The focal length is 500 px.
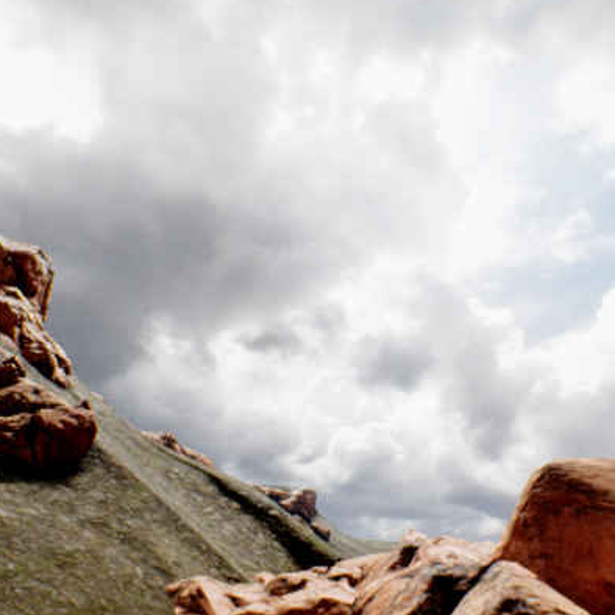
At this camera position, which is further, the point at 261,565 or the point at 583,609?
the point at 261,565

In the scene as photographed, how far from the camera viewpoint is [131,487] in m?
38.9

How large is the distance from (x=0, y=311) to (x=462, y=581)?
50.7 meters

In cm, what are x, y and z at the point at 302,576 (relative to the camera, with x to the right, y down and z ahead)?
(0, 1536, 2884)

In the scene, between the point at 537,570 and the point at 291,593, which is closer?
the point at 537,570

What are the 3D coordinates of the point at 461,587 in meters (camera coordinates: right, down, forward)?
(5.85, 10.43, 17.93)

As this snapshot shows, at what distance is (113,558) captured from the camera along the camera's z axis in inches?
1164

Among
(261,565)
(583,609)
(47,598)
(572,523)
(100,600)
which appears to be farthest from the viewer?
(261,565)

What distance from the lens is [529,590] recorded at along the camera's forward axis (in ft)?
51.9

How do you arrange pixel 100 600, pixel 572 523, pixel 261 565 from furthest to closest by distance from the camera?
pixel 261 565
pixel 100 600
pixel 572 523

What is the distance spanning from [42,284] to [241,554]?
131 feet

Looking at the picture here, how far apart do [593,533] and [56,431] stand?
111 feet

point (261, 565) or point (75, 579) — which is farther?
point (261, 565)

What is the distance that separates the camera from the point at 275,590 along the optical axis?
94.1 feet

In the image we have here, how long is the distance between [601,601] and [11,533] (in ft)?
88.5

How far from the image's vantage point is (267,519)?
59770 mm

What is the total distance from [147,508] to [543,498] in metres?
28.0

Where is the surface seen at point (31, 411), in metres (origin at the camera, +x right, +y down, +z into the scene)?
(-20.19, 7.88, 41.31)

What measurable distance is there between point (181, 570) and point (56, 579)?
815 centimetres

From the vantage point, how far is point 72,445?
37723mm

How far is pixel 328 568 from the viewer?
4213cm

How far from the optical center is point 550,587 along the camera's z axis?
17226 millimetres

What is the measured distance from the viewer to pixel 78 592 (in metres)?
25.5
